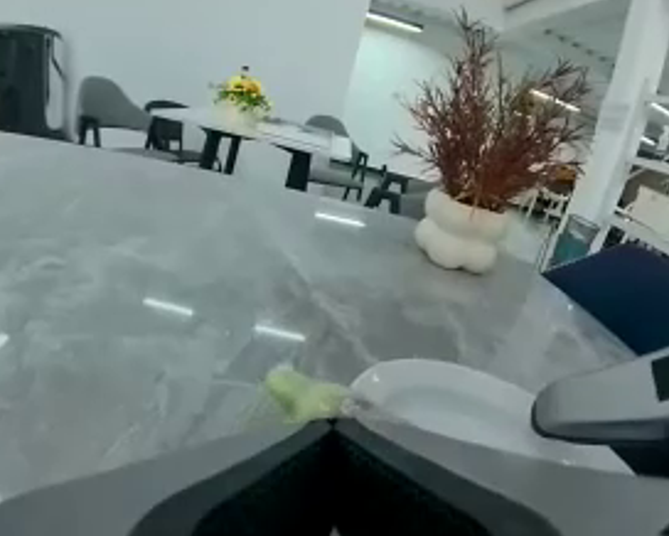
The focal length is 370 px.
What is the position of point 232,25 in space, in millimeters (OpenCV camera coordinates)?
(-820, -1951, 2586)

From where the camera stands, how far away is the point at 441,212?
438 mm

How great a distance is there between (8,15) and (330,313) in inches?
168.88

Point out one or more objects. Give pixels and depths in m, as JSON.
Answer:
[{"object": "green stem", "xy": [301, 394], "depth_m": 0.202}]

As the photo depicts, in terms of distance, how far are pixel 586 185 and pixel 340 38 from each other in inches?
88.11

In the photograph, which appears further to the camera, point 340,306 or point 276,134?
point 276,134

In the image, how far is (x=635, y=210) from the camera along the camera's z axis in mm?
2078

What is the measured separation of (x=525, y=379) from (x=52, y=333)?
329 mm

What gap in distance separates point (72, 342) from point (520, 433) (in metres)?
0.28

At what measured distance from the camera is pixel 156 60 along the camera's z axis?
8.670 ft

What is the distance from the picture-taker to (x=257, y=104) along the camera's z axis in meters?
1.25

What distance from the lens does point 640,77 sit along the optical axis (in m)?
1.96

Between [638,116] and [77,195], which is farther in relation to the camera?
[638,116]

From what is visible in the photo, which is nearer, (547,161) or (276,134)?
(547,161)

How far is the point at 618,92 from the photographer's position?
2.12 m

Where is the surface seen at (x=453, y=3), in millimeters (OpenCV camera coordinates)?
(1443, -3116, 3704)

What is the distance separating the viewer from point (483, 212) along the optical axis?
16.57 inches

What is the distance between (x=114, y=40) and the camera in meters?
2.53
